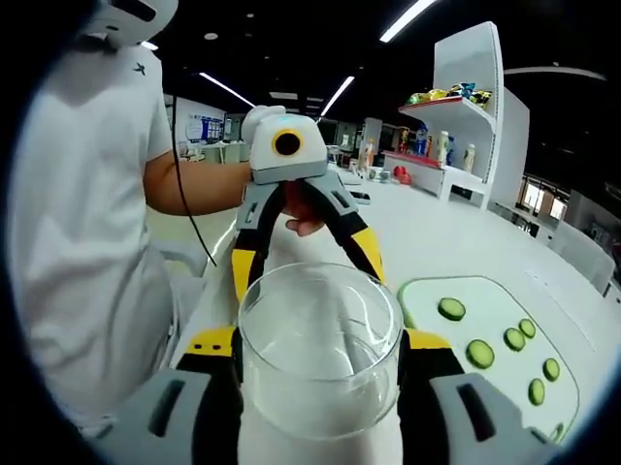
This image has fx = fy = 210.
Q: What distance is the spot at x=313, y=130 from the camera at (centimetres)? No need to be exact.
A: About 18 centimetres.
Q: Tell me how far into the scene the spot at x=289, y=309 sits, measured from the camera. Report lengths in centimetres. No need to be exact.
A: About 14 centimetres.
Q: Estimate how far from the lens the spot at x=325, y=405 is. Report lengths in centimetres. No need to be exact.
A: About 9 centimetres.
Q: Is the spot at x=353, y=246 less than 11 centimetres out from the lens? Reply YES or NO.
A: NO.
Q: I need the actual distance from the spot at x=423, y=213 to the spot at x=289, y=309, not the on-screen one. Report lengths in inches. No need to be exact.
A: About 20 inches.
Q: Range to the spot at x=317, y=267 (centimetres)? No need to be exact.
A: About 15 centimetres.
